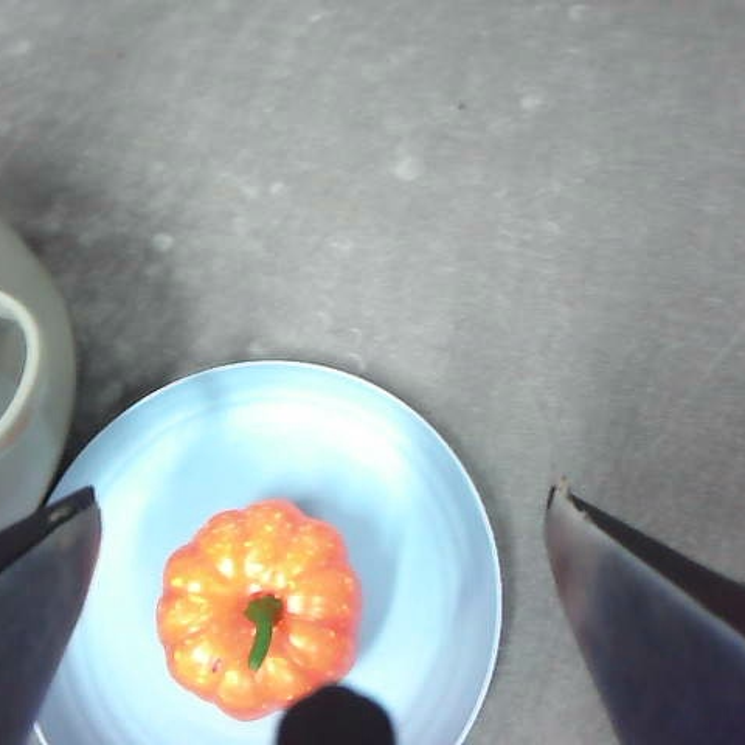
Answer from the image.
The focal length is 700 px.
> Tell me whether the jaws would still fall short of the plate @ column 436, row 530 once pushed 30 centimeters along their axis.
Nope.
> How far left or right of the fingertips is the plate @ column 436, row 530 in cm?
Right 5.0 centimeters.
> In the gripper's frame of reference, is the plate @ column 436, row 530 up or down from the jaws' axis, and how much in cm?
Down 10.6 centimeters.
